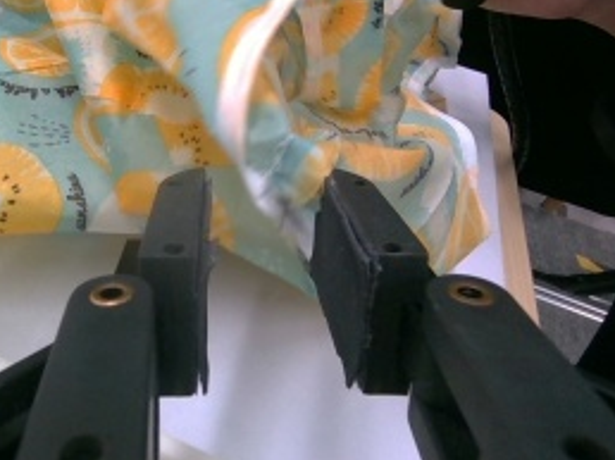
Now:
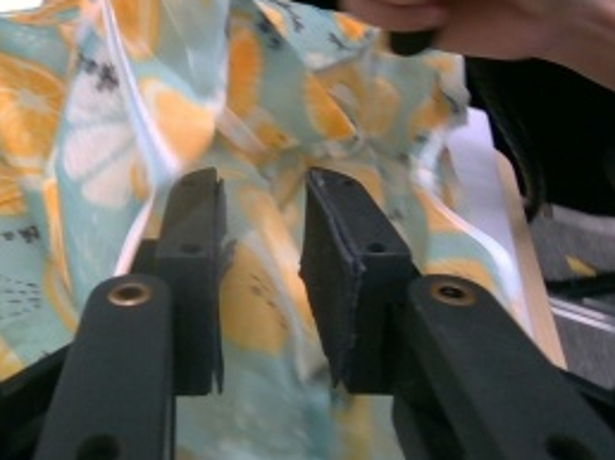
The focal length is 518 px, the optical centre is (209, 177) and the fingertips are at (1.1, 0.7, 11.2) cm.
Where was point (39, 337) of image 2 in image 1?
[67, 160]
